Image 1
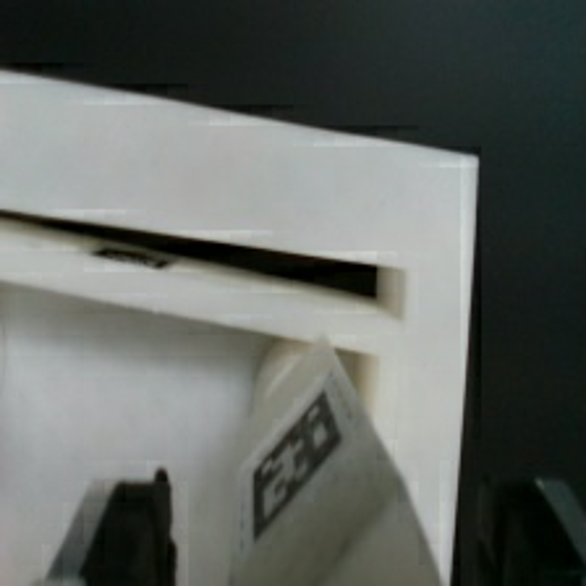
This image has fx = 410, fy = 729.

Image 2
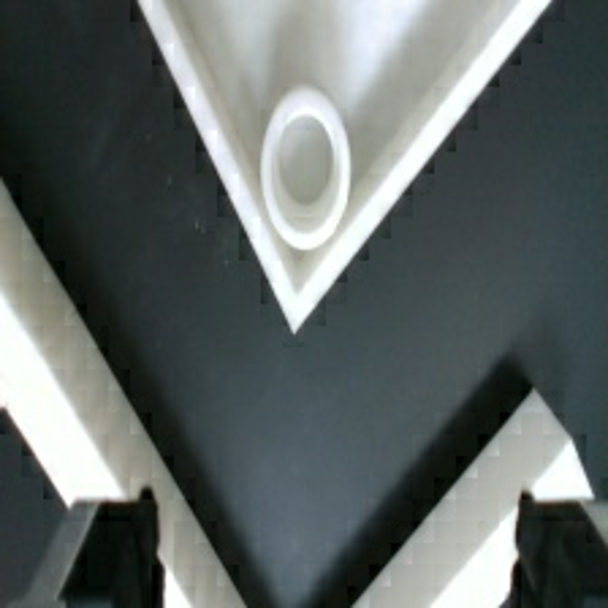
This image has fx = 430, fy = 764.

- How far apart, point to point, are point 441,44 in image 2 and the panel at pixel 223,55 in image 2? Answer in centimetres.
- about 8.9cm
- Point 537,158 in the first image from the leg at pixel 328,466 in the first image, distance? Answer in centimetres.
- about 11.9cm
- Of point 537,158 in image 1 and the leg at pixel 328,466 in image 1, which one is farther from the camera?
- point 537,158 in image 1
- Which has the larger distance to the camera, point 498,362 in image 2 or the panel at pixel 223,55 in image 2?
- point 498,362 in image 2
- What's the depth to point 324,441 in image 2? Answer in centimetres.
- about 20.5cm
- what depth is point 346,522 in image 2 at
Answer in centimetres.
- about 21.3cm
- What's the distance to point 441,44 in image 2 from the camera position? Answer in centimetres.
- about 17.6cm
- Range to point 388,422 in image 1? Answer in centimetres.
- about 12.2cm
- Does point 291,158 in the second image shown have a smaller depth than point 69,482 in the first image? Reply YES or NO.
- NO
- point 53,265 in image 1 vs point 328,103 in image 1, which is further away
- point 328,103 in image 1
